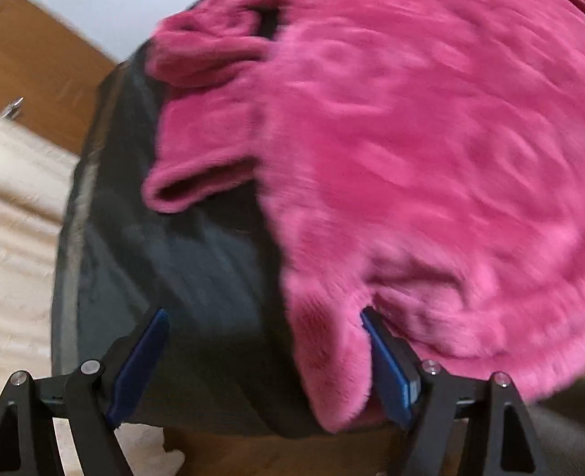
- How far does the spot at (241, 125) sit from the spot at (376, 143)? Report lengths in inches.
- It comes to 4.1in.
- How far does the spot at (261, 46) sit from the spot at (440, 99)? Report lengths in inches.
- It comes to 5.9in.
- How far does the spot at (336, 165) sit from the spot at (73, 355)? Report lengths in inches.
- It comes to 12.4in.
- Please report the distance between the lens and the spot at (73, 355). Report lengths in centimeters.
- It's 21.4cm away.
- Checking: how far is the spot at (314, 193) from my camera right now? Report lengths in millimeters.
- That's 113mm.
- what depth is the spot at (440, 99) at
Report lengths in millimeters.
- Estimated at 123mm.
